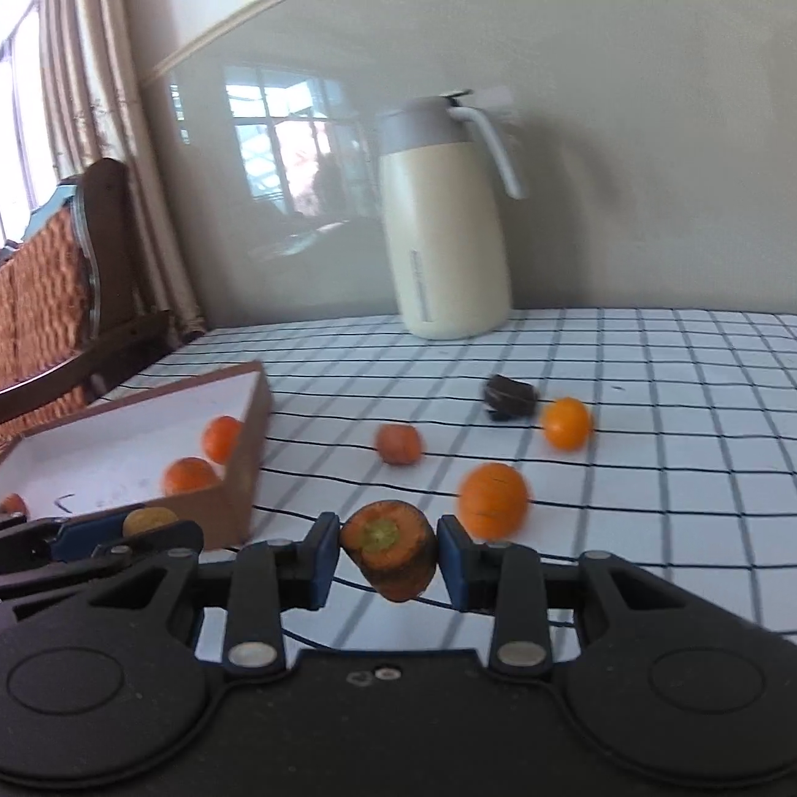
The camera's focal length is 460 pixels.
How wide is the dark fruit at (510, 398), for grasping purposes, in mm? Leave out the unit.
42
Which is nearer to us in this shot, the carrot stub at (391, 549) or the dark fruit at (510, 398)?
carrot stub
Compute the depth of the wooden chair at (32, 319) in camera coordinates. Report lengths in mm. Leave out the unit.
806
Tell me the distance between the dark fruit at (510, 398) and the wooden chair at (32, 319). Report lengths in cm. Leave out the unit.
106
